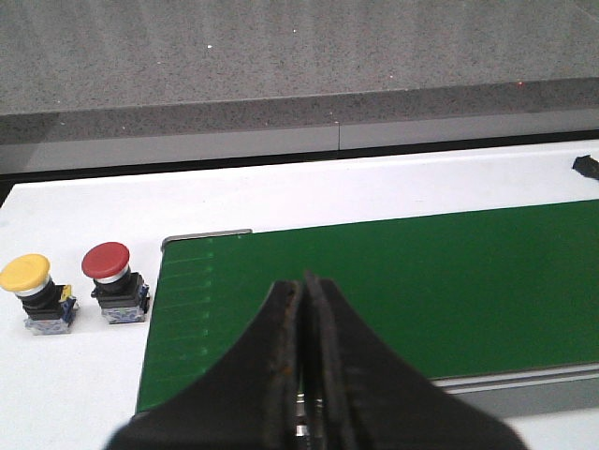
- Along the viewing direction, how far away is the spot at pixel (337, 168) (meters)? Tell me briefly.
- The distance between the lens and the spot at pixel (337, 168) is 0.582 m.
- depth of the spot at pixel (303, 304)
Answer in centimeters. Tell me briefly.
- Measured from the camera, the spot at pixel (303, 304) is 11.4 cm away.
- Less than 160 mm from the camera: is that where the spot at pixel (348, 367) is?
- Yes
